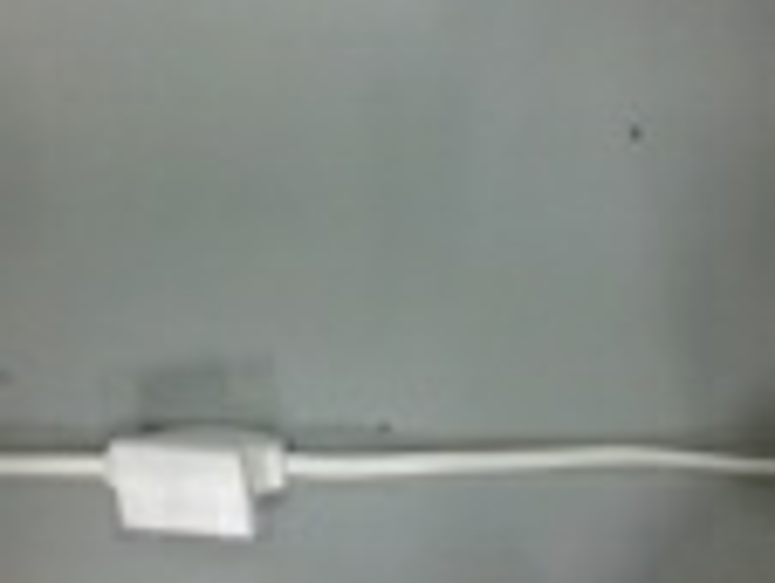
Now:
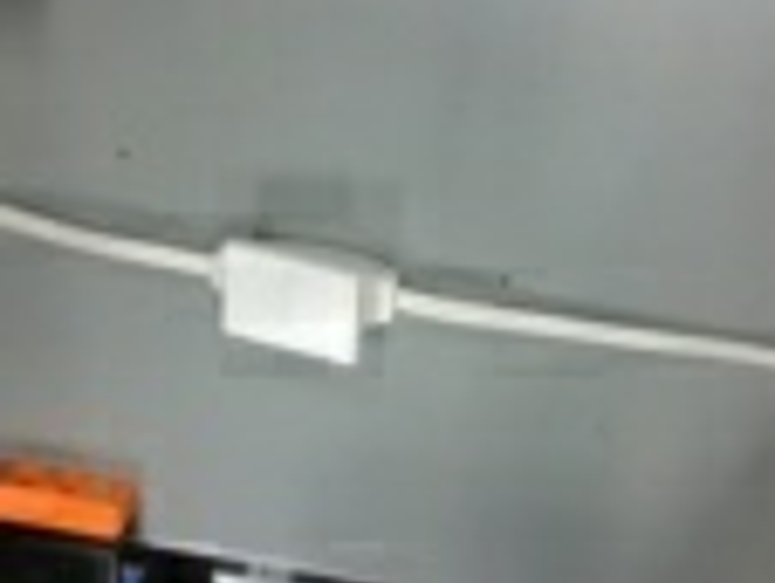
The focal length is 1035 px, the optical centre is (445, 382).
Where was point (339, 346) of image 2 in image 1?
[232, 521]
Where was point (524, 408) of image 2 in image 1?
[430, 543]
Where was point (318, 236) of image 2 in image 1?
[202, 419]
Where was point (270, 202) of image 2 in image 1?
[151, 396]
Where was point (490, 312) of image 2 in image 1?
[374, 461]
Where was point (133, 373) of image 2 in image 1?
[52, 578]
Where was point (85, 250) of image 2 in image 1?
out of view
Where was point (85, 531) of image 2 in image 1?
out of view
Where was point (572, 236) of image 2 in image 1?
[437, 378]
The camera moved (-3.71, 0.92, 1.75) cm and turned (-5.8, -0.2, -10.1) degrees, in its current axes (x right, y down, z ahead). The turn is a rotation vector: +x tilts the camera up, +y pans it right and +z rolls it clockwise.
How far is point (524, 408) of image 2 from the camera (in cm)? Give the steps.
Same point in image 1: (430, 543)
Lens distortion: small
Without the rotation = (430, 543) rotated by (5.8, 0.2, 10.1) degrees = (415, 433)
Shift in x = 415 - 524 = -109 px
Pixels from centre = 415 - 445 = -30 px
Depth = (focal length * move right - pixels from centre * move ahead) / shift = (1035 * (-3.71) - (-30) * 1.75) / (-109) = (-3839.85 - (-52.5)) / (-109) = -3787.35 / (-109) = 34.7 cm
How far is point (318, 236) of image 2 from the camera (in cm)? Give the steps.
Same point in image 1: (202, 419)
Lens distortion: small
Without the rotation = (202, 419) rotated by (5.8, 0.2, 10.1) degrees = (211, 272)
Shift in x = 211 - 318 = -107 px
Pixels from centre = 211 - 445 = -234 px
Depth = (focal length * move right - pixels from centre * move ahead) / shift = (1035 * (-3.71) - (-234) * 1.75) / (-107) = (-3839.85 - (-409.5)) / (-107) = -3430.35 / (-107) = 32.1 cm
